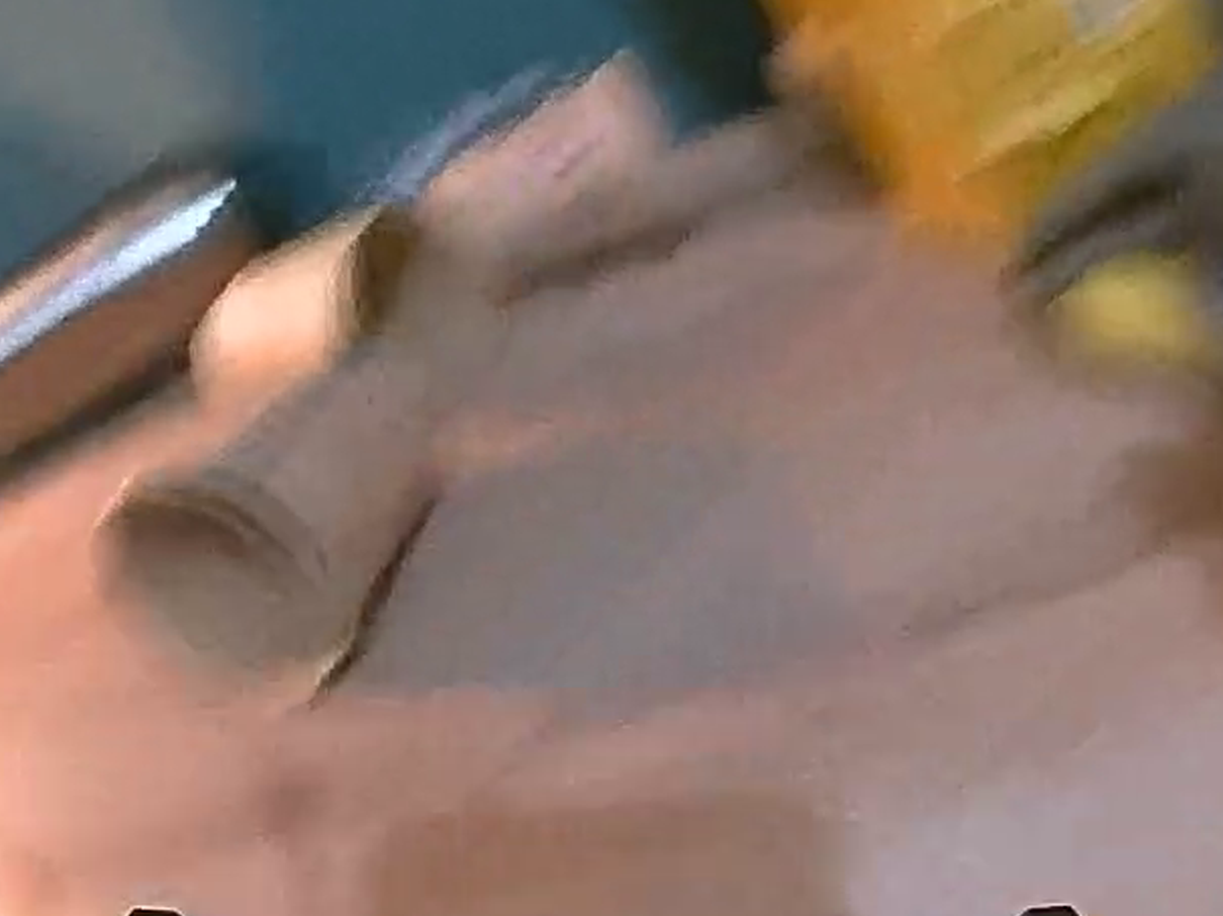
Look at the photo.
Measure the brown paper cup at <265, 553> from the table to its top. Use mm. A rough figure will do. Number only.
64
